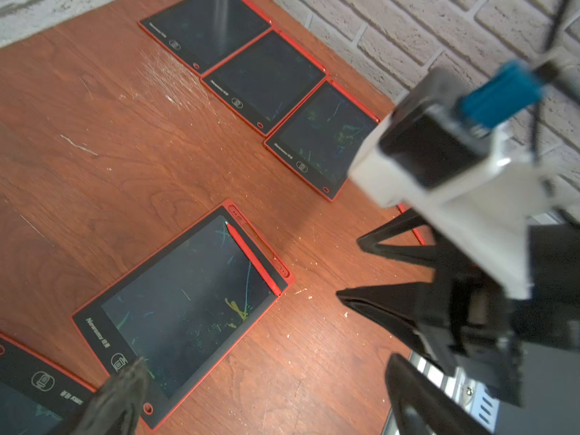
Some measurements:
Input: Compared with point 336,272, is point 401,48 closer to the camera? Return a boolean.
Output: False
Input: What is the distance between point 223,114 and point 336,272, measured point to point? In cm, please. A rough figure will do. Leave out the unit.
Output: 29
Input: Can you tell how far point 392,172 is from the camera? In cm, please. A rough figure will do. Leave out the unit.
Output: 11
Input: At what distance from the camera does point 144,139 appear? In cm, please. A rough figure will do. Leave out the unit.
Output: 33
